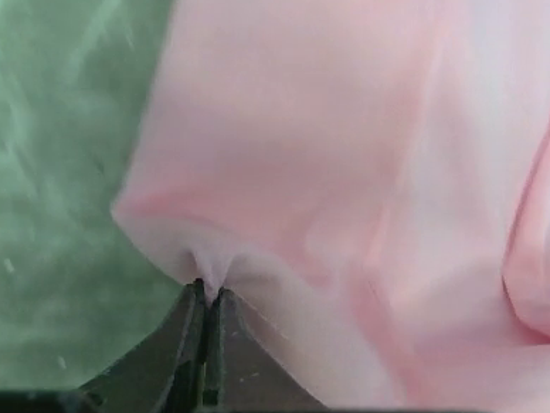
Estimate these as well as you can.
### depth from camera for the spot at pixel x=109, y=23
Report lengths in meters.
0.181 m

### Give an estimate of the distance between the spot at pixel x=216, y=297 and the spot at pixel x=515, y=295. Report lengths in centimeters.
17.6 cm

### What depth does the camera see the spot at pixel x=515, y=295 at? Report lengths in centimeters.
25.8 cm

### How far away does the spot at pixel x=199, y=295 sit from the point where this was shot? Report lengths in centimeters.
13.4 cm

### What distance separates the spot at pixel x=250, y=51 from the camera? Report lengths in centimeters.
19.8 cm

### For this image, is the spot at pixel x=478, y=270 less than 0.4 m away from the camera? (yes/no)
Yes

